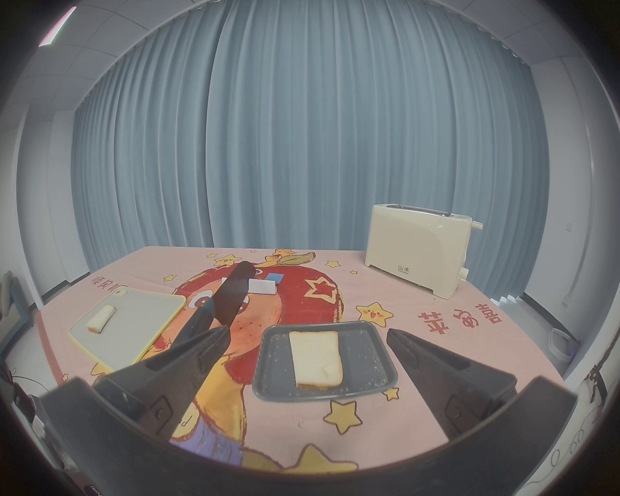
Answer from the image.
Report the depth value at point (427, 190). From the look of it, point (427, 190) is 34.3 inches from the camera.
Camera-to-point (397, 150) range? The range from the camera to point (397, 150) is 32.7 inches.
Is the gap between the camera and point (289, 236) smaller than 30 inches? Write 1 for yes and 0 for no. 0
